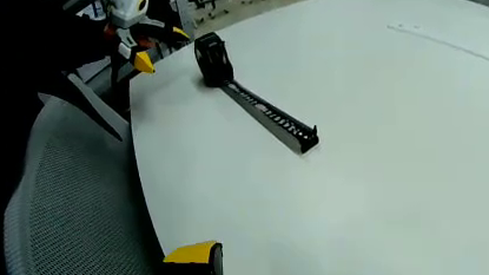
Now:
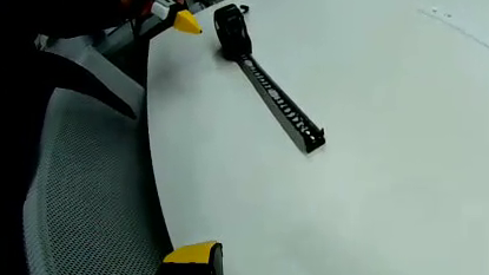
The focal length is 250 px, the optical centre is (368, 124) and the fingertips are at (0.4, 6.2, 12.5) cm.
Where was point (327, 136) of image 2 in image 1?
[319, 134]
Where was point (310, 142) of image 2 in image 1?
[304, 141]
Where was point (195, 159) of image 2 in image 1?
[185, 173]
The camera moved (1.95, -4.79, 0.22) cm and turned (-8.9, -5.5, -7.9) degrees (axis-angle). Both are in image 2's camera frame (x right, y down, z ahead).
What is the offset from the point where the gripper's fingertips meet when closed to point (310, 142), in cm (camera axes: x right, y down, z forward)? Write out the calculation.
In image 1: (304, 141)
Lens distortion: small
Corrected for the turn = (304, 141) rotated by (8.9, 5.5, 7.9) degrees = (330, 95)
Shift in y = 95 − 142 = -47 px
Pixels from centre = 95 − 124 = -29 px
Depth = (focal length × move down − pixels from centre × move ahead) ÷ shift = (250 × (-4.79) − (-29) × 0.22) ÷ (-47) = (-1197.5 − (-6.38)) ÷ (-47) = -1191.12 ÷ (-47) = 25.3 cm
Right of the camera ≈ -6.0 cm
Down from the camera ≈ 1.9 cm
From the fingertips = (right, down, depth) − fingertips = (-6.0, 1.9, 25.3) − (0.4, 6.2, 12.5) = (-6.4, -4.3, 12.8) cm
Between the fingers? no
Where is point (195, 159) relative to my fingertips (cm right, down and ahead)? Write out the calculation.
In image 1: (185, 173)
Lens distortion: significant, but it mostly cancels in the depth
Corrected for the turn = (185, 173) rotated by (8.9, 5.5, 7.9) degrees = (219, 110)
Shift in y = 110 − 159 = -49 px
Pixels from centre = 110 − 124 = -14 px
Depth = (focal length × move down − pixels from centre × move ahead) ÷ shift = (250 × (-4.79) − (-14) × 0.22) ÷ (-49) = (-1197.5 − (-3.08)) ÷ (-49) = -1194.42 ÷ (-49) = 24.4 cm
Right of the camera ≈ -20.6 cm
Down from the camera ≈ 4.3 cm
From the fingertips = (right, down, depth) − fingertips = (-20.6, 4.3, 24.4) − (0.4, 6.2, 12.5) = (-21.0, -1.9, 11.9) cm
Between the fingers? no
